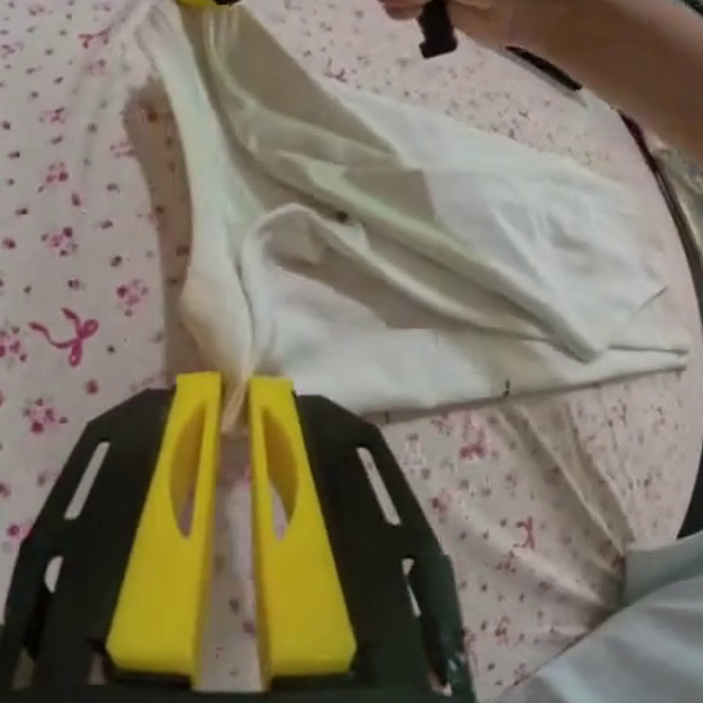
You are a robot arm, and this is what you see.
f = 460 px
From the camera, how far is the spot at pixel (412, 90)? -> 41.0cm
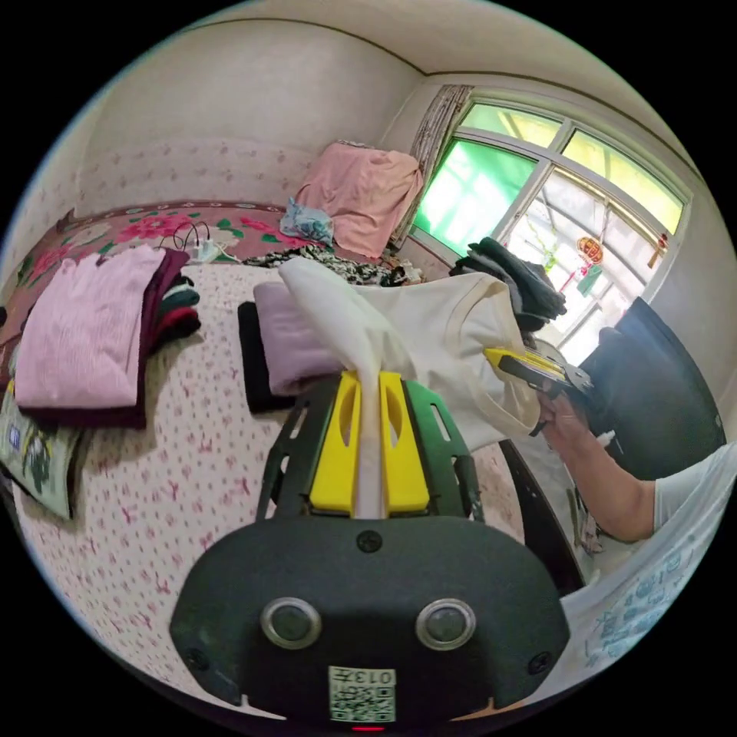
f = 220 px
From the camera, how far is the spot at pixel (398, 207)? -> 127.5cm
